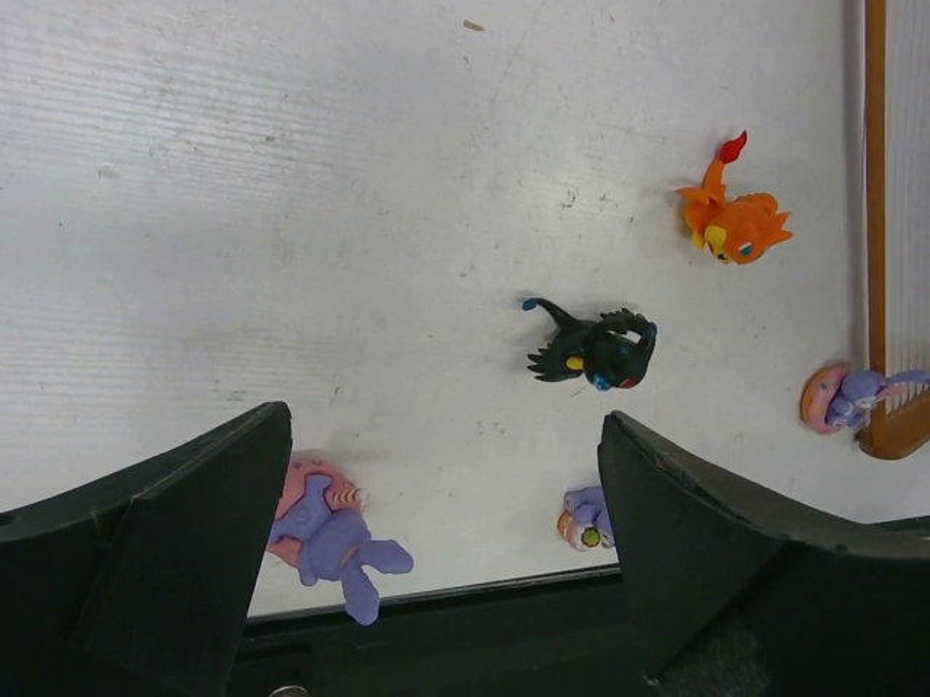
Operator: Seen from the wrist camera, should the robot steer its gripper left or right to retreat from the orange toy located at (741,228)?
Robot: left
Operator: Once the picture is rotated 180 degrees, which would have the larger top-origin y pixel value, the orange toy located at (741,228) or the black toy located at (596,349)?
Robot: the orange toy
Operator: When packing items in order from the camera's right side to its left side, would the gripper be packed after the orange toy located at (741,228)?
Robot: yes
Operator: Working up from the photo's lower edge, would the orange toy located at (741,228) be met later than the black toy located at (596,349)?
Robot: yes
